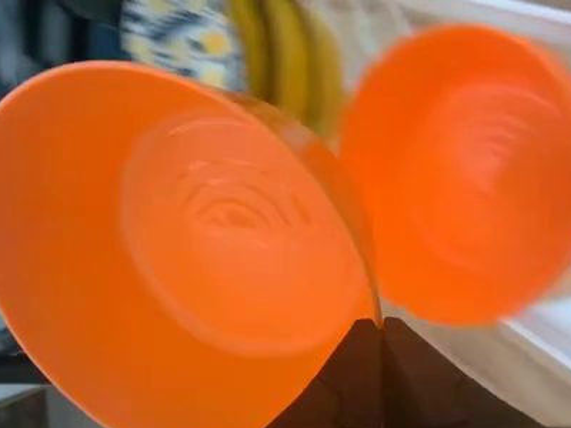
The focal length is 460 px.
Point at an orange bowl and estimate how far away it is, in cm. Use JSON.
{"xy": [471, 154], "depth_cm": 20.4}
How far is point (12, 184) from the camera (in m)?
0.134
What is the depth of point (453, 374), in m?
0.076
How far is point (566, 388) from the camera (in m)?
0.372
